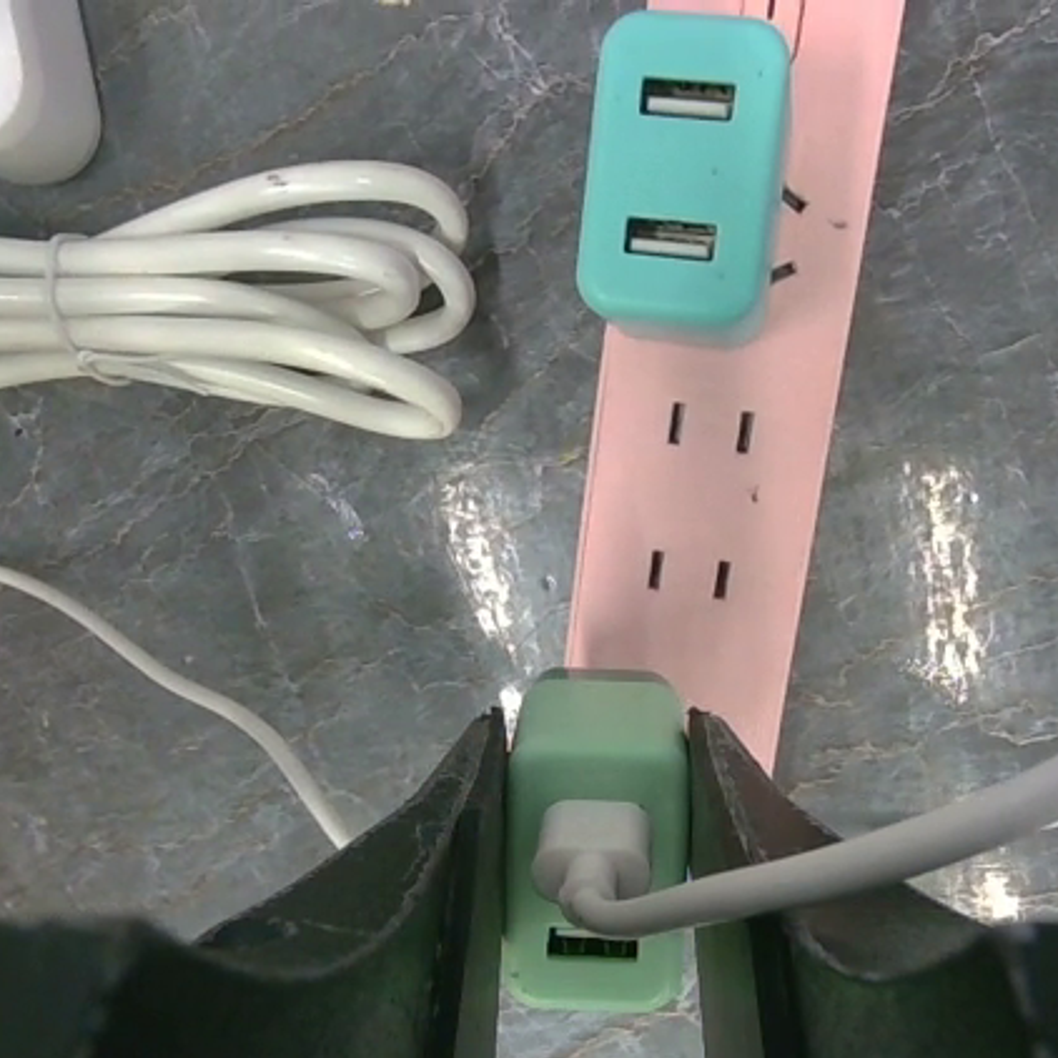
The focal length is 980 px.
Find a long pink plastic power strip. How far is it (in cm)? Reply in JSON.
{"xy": [710, 437], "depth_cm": 18.1}
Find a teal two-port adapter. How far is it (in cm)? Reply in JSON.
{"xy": [695, 89], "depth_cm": 13.3}
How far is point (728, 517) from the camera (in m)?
0.184
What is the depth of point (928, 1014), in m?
0.032
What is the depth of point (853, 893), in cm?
7.8
